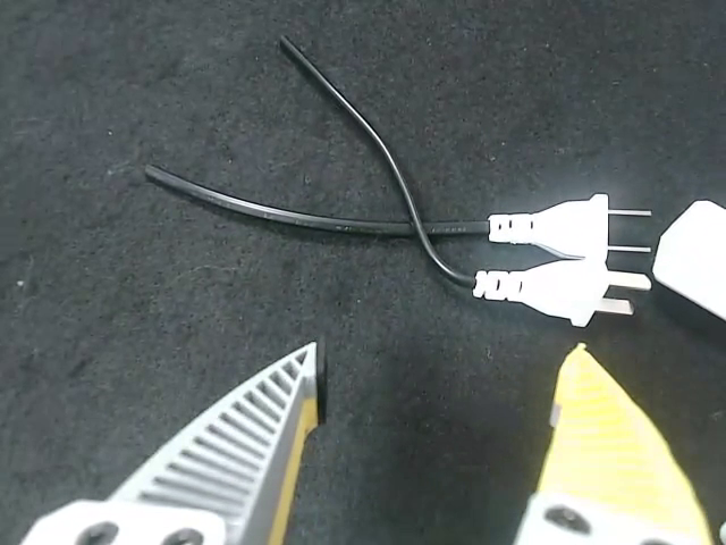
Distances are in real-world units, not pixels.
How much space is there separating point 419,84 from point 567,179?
6.7 centimetres

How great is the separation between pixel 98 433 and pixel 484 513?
0.123 m

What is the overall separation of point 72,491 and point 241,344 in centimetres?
6.6

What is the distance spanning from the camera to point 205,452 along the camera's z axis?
0.088m

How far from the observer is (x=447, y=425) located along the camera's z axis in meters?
0.166

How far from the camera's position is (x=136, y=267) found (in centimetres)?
18.0

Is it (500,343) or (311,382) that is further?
(500,343)

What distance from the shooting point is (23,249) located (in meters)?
0.181

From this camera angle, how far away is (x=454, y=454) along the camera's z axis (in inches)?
6.42

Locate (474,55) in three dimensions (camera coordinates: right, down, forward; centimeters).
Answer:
(5.0, -8.4, 20.7)

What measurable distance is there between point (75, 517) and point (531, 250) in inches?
6.18

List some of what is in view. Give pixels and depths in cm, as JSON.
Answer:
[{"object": "white outlet", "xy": [694, 259], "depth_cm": 16.3}]

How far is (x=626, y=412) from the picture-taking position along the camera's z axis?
10.0 cm

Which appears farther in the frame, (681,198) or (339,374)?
(681,198)

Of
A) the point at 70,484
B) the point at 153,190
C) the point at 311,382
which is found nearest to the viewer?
the point at 311,382

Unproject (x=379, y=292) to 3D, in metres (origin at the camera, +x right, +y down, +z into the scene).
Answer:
(0.010, 0.009, 0.178)

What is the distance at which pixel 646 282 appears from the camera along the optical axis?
17.4 cm

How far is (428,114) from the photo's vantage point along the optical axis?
0.199 meters
